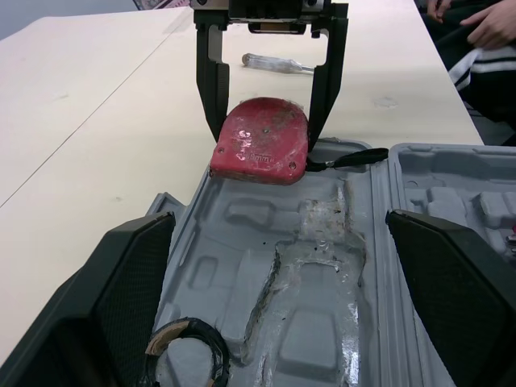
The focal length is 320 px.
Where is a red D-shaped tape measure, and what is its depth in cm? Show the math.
Location: (260, 143)
Opposite edges: (219, 134), (308, 145)
Apparent size = sqrt((308 - 219)**2 + (145 - 134)**2) = 90 px
True size ~ 5.6 cm
Distance from the camera = focal length * true size / apparent size = 320 * 5.6 / 90 = 19.9 cm
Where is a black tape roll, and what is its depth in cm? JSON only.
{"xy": [190, 325], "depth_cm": 16.2}
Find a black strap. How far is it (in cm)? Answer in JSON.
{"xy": [354, 158], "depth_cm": 22.3}
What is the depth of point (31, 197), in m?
0.296
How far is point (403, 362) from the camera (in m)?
0.137
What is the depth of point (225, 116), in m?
0.225
